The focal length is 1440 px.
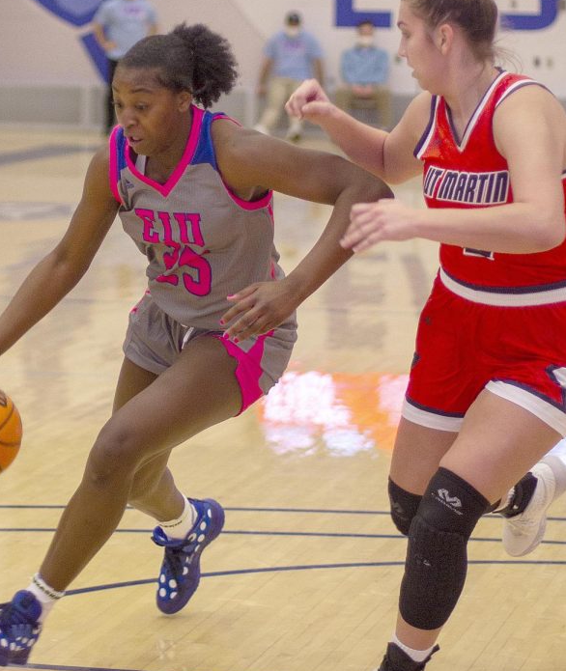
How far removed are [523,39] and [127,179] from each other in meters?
15.6

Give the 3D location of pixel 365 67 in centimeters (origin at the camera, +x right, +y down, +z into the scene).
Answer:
(105, -342, 1830)

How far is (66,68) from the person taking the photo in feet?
65.1

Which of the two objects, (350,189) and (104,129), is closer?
(350,189)

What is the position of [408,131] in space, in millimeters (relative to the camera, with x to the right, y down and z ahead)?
(299, -488, 3443)

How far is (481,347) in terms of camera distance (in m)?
3.20

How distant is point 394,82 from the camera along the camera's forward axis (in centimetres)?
1870

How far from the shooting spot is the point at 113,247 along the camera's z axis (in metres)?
10.8

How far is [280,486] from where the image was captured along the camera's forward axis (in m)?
5.19

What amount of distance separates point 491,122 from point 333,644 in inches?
57.6

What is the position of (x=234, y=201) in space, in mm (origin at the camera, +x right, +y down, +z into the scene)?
(-118, -325, 3475)

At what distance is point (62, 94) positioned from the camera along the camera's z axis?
19784 millimetres

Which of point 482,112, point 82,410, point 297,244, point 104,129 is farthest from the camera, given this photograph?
point 104,129

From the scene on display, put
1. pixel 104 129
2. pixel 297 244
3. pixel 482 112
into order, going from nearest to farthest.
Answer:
pixel 482 112 → pixel 297 244 → pixel 104 129

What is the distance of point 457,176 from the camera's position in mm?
3149

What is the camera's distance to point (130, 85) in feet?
11.0

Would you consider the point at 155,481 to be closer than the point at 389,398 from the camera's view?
Yes

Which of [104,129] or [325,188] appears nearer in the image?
[325,188]

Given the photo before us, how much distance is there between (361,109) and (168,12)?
3.04m

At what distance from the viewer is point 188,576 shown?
3.95 meters

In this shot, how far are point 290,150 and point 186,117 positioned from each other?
293 mm

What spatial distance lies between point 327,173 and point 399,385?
3447mm

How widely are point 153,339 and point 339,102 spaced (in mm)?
15190
